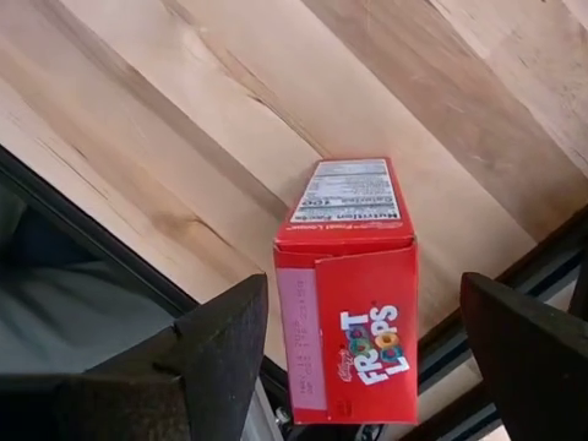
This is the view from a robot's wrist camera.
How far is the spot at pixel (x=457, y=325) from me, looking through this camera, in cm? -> 24.6
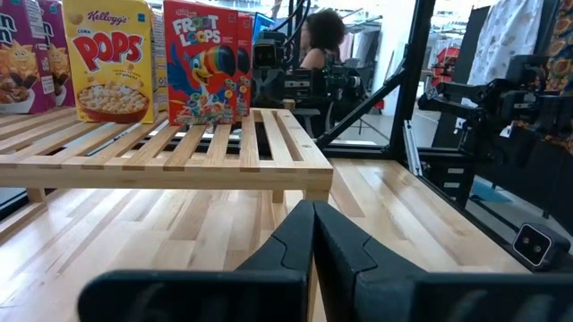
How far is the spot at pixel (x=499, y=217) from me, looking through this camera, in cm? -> 244.1
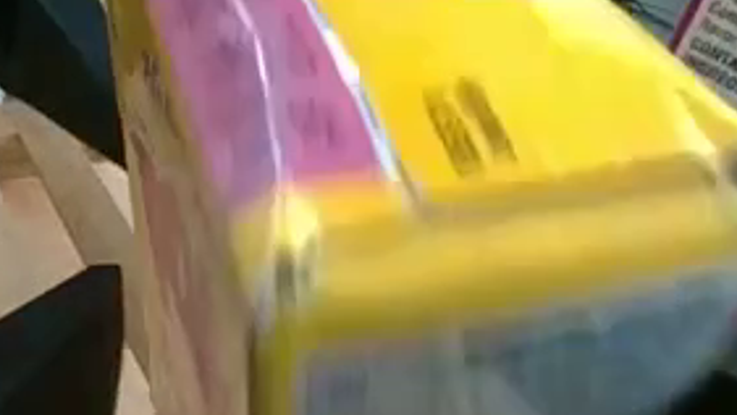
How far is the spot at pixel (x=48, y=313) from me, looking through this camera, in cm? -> 8.4
